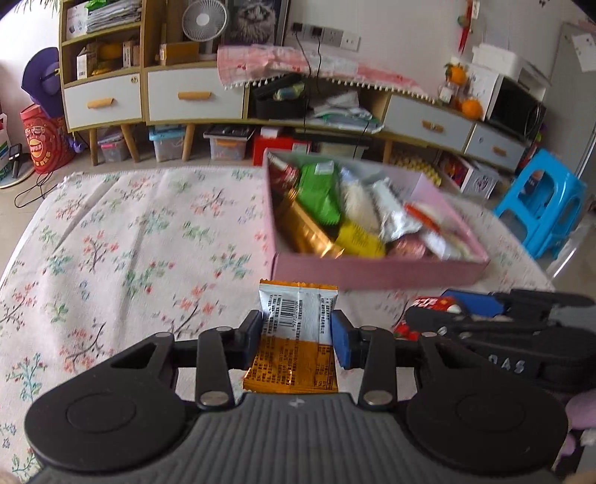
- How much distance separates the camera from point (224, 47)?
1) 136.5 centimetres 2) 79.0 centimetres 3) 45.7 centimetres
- 2
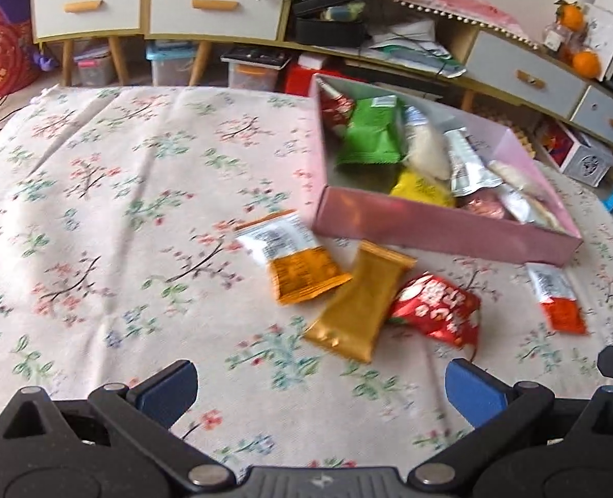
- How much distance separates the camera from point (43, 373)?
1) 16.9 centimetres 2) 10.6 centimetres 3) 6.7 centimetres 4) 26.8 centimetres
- 1
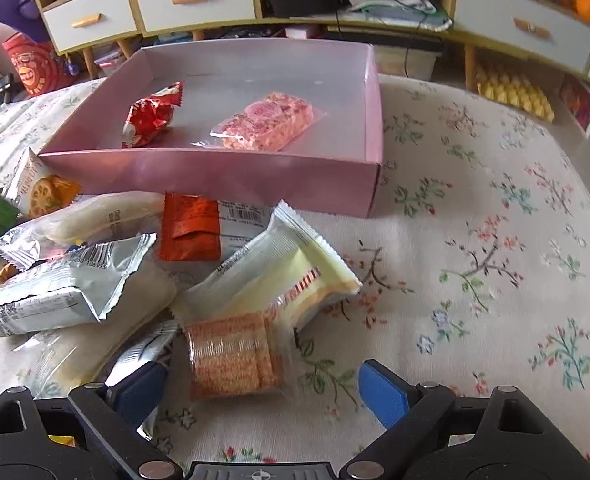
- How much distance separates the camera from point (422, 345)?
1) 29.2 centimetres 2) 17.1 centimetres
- 2
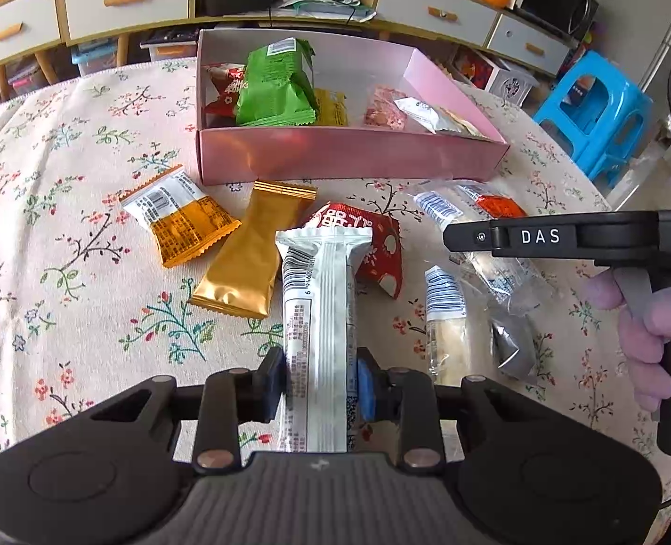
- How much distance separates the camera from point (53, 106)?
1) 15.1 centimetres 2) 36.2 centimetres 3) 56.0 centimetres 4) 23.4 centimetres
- 4
